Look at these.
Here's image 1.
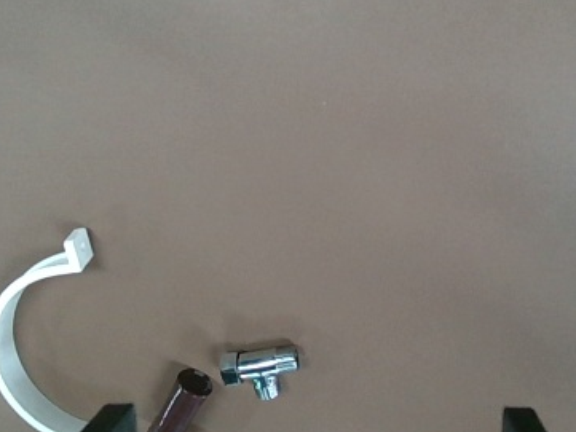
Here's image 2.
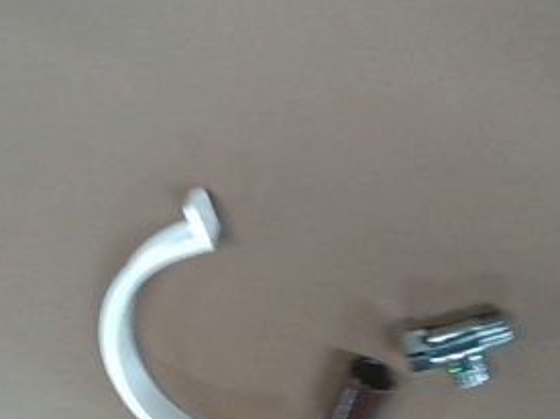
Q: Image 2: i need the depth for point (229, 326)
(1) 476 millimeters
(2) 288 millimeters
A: 1
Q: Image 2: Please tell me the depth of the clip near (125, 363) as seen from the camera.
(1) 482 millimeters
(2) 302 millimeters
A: 1
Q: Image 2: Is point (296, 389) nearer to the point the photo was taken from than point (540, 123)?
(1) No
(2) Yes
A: 1
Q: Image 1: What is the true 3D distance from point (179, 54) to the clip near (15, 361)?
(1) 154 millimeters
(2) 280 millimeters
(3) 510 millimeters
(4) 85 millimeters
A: 2
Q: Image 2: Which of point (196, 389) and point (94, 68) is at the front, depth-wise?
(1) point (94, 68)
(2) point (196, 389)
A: 1
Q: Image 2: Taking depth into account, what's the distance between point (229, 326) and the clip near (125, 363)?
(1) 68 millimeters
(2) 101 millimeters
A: 1
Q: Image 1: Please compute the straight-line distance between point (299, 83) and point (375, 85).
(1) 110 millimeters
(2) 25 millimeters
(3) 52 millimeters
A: 3
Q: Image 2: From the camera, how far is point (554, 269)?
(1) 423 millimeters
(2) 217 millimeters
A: 1
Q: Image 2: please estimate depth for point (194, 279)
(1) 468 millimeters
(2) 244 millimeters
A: 1
